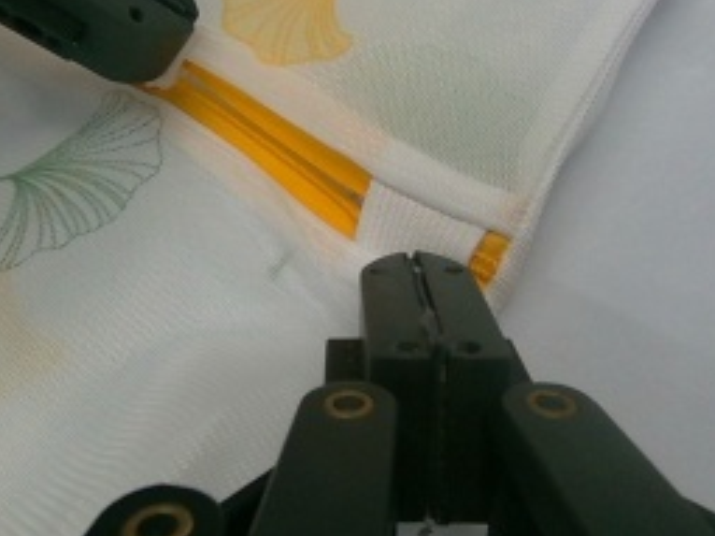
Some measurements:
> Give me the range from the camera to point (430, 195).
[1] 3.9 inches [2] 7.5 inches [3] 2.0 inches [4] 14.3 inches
[1]
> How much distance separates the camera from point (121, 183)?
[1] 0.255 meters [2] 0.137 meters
[2]
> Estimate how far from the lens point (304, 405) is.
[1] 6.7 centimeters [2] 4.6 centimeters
[1]
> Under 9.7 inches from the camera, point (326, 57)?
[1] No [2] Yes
[2]
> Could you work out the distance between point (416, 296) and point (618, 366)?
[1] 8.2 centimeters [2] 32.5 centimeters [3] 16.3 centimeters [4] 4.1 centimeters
[4]
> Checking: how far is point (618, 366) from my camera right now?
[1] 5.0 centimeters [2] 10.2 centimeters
[2]
